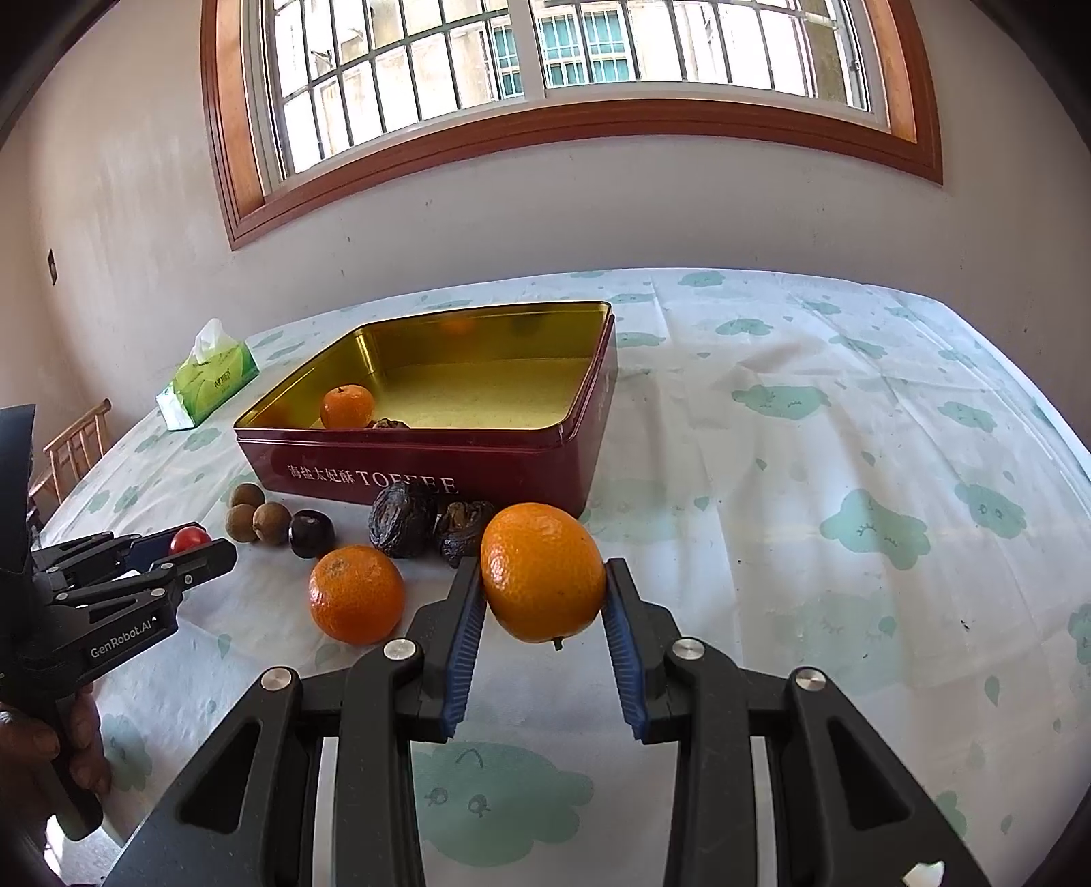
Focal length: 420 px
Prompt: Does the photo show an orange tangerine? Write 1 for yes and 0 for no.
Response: 1

